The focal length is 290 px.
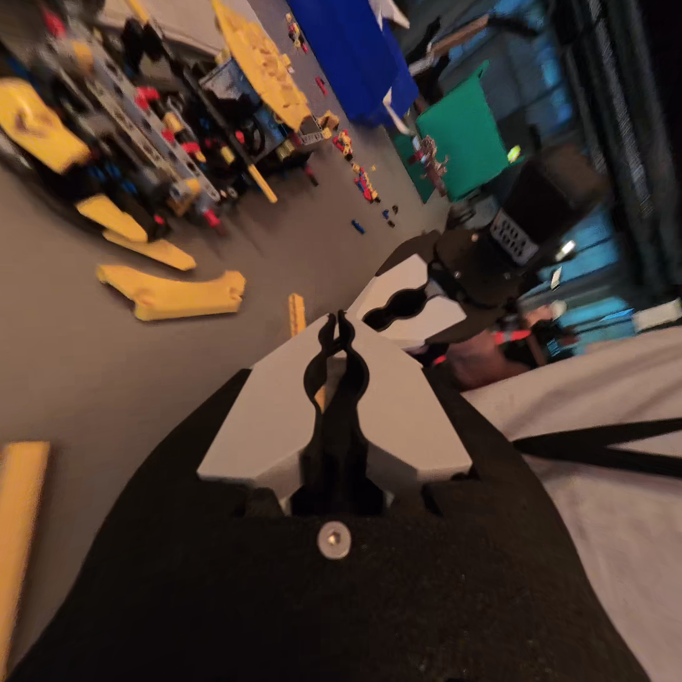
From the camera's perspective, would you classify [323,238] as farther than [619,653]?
Yes

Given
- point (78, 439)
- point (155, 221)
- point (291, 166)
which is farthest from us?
point (291, 166)

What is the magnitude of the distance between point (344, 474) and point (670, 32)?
6.183 m

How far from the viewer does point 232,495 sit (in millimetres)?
60

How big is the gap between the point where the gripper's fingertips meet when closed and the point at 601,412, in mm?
268

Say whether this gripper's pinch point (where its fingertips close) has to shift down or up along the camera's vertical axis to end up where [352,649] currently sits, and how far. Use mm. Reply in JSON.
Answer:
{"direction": "down", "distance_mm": 56}

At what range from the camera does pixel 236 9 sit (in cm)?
30.4

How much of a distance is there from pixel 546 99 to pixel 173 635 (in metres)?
7.193

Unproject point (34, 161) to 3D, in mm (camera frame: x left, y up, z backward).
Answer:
(123, 72, -115)

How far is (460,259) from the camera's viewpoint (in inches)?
8.81

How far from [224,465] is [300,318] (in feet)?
0.513

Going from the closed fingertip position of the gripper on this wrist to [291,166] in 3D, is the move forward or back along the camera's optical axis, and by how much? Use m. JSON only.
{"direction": "forward", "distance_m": 0.126}

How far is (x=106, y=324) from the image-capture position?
0.407 ft

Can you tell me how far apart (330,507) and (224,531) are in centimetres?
12.6

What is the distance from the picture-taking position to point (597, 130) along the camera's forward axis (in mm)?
4717

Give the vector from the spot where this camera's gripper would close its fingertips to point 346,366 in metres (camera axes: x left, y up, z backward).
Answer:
(-0.005, -0.036, -0.095)

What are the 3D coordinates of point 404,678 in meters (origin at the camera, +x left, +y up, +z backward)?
(-0.008, -0.043, -0.037)

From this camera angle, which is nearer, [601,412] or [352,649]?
[352,649]

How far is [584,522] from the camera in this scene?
0.641 ft

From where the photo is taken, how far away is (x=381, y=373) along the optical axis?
9.4 cm

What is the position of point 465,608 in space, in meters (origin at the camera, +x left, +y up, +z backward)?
(-0.018, -0.040, -0.042)

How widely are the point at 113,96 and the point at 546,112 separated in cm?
704.6

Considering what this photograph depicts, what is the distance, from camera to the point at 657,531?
174 millimetres

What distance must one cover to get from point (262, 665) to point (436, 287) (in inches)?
9.42

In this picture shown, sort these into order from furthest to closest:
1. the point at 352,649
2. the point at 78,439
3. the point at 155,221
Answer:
the point at 155,221, the point at 78,439, the point at 352,649

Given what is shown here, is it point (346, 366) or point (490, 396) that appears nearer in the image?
point (346, 366)

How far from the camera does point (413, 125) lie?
1208 mm
